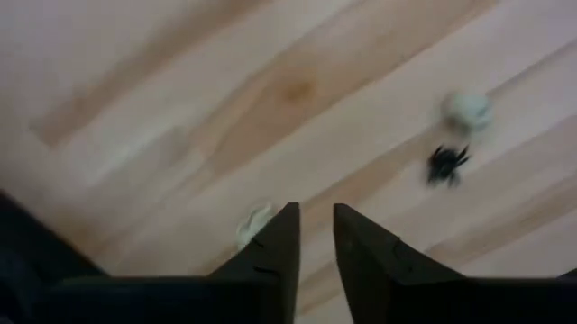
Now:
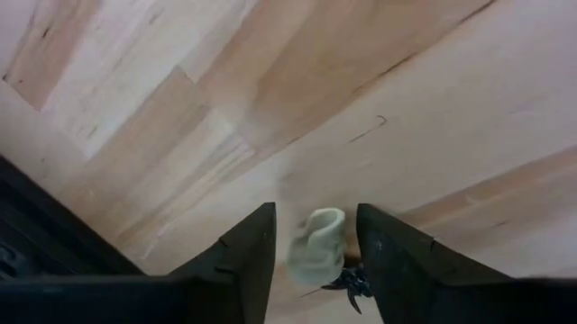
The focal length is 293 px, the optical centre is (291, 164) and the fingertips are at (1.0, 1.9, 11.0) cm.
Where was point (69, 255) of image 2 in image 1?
[56, 264]
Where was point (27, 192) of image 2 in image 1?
[20, 217]
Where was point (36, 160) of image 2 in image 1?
[35, 190]
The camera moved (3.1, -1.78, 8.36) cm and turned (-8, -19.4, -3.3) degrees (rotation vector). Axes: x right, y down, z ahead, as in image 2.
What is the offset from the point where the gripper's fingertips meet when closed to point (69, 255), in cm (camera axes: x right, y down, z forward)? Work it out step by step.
In image 1: (56, 264)
Lens distortion: small
Corrected for the turn = (56, 264) rotated by (8, 19.4, 3.3) degrees = (189, 199)
Parallax in x = 189 - 69 = 120 px
Pixels from centre = 189 - 291 = -102 px
Depth = (focal length * move right - pixels from centre * move ahead) / parallax = (293 * 3.1 - (-102) * 8.36) / 120 = (908.3 - (-852.72)) / 120 = 1761.02 / 120 = 14.7 cm
Right of the camera ≈ -11.3 cm
Down from the camera ≈ 4.6 cm
Offset = (right, down, depth) - fingertips = (-11.3, 4.6, 14.7) - (1.0, 1.9, 11.0) = (-12.3, 2.7, 3.7) cm
Is that point where the fingertips would close? no
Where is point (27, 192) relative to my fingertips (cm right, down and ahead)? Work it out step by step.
In image 1: (20, 217)
Lens distortion: small
Corrected for the turn = (20, 217) rotated by (8, 19.4, 3.3) degrees = (165, 159)
Parallax in x = 165 - 27 = 138 px
Pixels from centre = 165 - 291 = -126 px
Depth = (focal length * move right - pixels from centre * move ahead) / parallax = (293 * 3.1 - (-126) * 8.36) / 138 = (908.3 - (-1053.36)) / 138 = 1961.66 / 138 = 14.2 cm
Right of the camera ≈ -13.0 cm
Down from the camera ≈ 1.4 cm
Offset = (right, down, depth) - fingertips = (-13.0, 1.4, 14.2) - (1.0, 1.9, 11.0) = (-14.0, -0.5, 3.2) cm
Is that point where the fingertips would close? no
